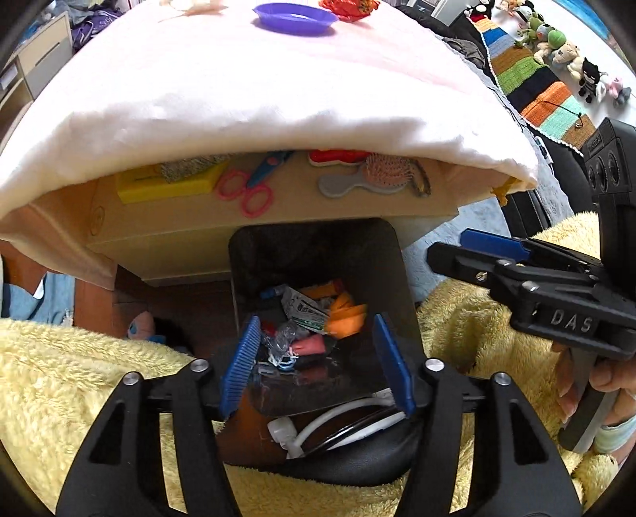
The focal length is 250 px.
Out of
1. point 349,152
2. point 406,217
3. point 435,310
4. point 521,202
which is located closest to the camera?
point 349,152

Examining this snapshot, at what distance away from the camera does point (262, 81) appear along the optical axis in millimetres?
100

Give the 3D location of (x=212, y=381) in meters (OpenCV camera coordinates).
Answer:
(-0.033, 0.040, 0.065)

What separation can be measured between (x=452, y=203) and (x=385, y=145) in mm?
259

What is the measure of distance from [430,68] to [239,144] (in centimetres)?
20.8

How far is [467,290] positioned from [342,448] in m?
0.281

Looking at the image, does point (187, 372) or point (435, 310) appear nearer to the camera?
point (187, 372)

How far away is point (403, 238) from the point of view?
0.405 metres

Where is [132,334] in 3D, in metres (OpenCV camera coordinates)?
(-0.300, 0.127, 0.296)

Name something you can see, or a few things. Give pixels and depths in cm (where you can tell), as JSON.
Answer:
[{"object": "clear blister pack", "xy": [284, 338]}, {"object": "pink-draped table", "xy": [278, 99], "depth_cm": 10.3}, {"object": "dark bin", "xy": [318, 254], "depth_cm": 37.9}]

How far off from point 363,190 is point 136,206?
0.269m

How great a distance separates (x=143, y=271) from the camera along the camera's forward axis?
317 millimetres

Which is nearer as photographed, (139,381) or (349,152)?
(139,381)

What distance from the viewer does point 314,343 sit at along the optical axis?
0.417 metres

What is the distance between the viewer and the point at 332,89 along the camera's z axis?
0.364ft

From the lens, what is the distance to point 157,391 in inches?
2.20

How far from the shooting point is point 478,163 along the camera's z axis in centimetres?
15.4

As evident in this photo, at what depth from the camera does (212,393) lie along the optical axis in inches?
2.34
